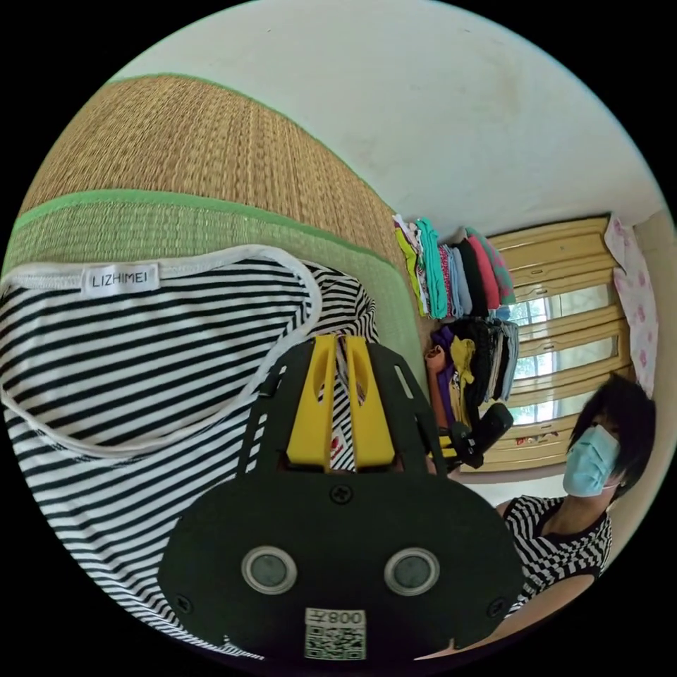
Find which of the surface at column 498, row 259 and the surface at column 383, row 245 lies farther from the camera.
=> The surface at column 498, row 259.
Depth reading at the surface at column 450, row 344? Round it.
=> 0.66 meters.
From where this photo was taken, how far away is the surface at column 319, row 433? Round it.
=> 0.07 meters.
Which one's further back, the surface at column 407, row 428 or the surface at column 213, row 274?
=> The surface at column 213, row 274.
